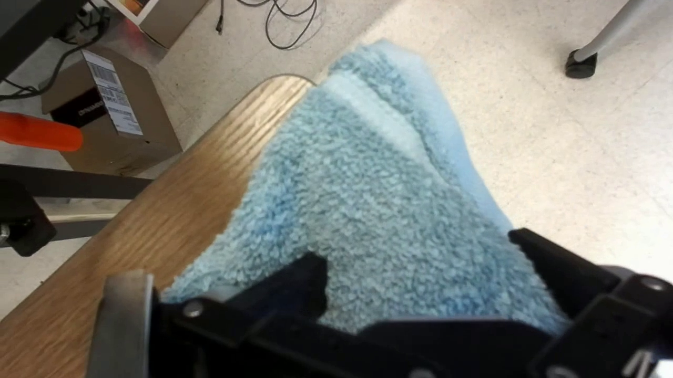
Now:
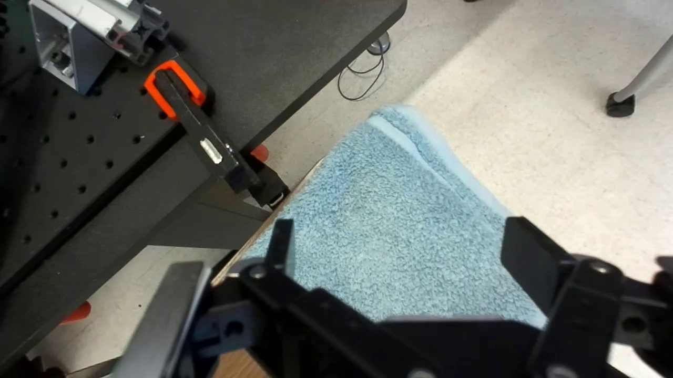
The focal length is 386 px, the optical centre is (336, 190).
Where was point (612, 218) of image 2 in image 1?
[559, 192]
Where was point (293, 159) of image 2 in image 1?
[213, 119]
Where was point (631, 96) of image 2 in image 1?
[593, 55]
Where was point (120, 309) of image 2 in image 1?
[22, 285]
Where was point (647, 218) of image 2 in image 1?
[595, 192]
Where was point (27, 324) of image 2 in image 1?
out of view
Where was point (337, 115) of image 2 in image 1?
[264, 67]
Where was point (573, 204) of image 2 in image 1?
[520, 176]
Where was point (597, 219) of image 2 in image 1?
[543, 192]
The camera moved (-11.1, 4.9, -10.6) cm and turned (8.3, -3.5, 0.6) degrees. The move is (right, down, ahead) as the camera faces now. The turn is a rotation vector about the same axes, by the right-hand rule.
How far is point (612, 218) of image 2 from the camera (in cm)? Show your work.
Match in image 1: (559, 192)
Lens distortion: small
With the camera's turn undone = (559, 192) rotated by (-8.3, 3.5, -0.6) degrees = (595, 247)
Shift in y = 247 - 218 = 29 px
Pixels from centre = 247 - 190 = 57 px
Depth = (focal length * move down - pixels from centre * move ahead) / shift = (386 * 4.9 - 57 * (-10.6)) / 29 = (1891.4 - (-604.2)) / 29 = 2495.6 / 29 = 86.1 cm
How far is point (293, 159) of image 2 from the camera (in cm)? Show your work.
Match in image 1: (213, 119)
Lens distortion: small
With the camera's turn undone = (213, 119) rotated by (-8.3, 3.5, -0.6) degrees = (240, 178)
Shift in x = 240 - 293 = -53 px
Pixels from centre = 240 - 336 = -96 px
Depth = (focal length * move right - pixels from centre * move ahead) / shift = (386 * (-11.1) - (-96) * (-10.6)) / (-53) = (-4284.6 - 1017.6) / (-53) = -5302.2 / (-53) = 100.0 cm
